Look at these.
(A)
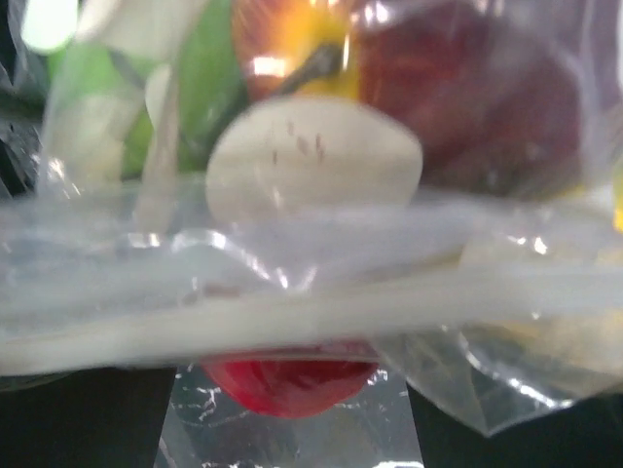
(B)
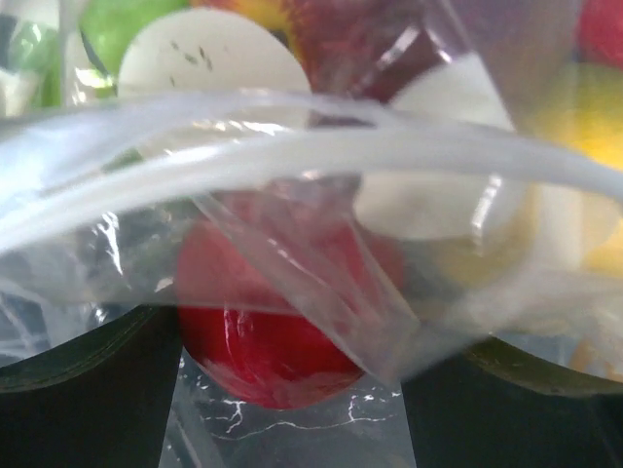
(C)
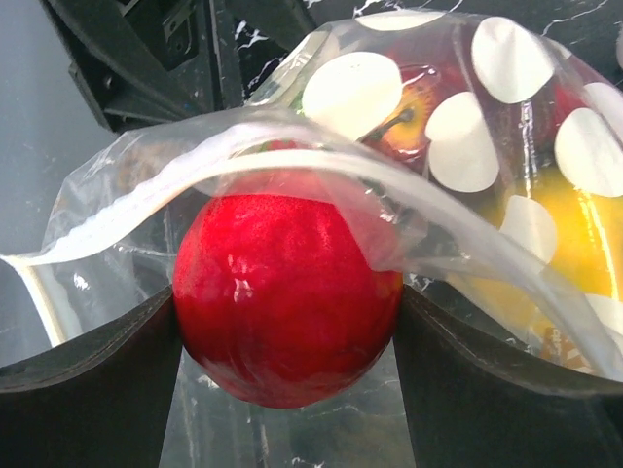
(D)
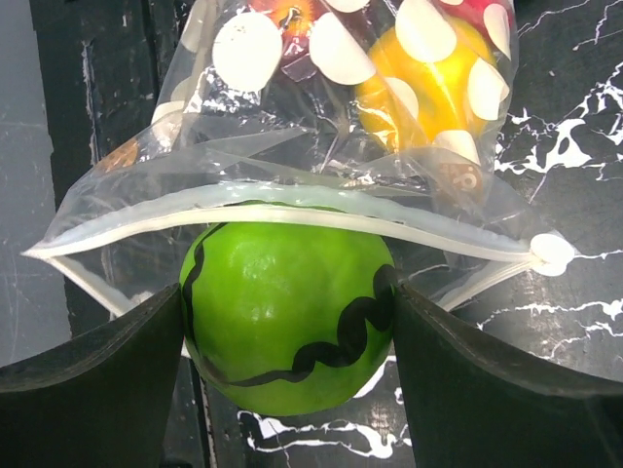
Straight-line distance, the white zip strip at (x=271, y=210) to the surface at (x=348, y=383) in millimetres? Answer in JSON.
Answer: {"value_mm": 57}
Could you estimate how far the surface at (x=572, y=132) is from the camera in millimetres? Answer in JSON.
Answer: {"value_mm": 244}
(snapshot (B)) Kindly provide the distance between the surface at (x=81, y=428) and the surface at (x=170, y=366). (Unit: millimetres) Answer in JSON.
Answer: {"value_mm": 53}
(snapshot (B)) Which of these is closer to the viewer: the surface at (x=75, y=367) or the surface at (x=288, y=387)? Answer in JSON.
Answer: {"value": "surface at (x=75, y=367)"}
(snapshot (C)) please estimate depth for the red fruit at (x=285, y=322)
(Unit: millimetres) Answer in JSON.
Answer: {"value_mm": 107}
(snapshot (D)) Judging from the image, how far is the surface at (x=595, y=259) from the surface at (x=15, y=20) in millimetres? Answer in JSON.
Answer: {"value_mm": 527}
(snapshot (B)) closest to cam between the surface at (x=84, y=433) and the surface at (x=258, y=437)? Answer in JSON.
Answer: {"value": "surface at (x=84, y=433)"}
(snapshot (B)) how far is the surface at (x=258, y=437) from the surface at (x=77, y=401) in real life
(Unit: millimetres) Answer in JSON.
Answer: {"value_mm": 187}
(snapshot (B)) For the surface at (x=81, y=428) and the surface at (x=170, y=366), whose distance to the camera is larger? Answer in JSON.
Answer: {"value": "surface at (x=170, y=366)"}
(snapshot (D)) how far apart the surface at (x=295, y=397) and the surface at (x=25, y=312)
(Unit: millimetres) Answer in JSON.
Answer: {"value_mm": 366}
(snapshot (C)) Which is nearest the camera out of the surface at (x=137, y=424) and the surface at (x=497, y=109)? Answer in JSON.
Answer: {"value": "surface at (x=137, y=424)"}
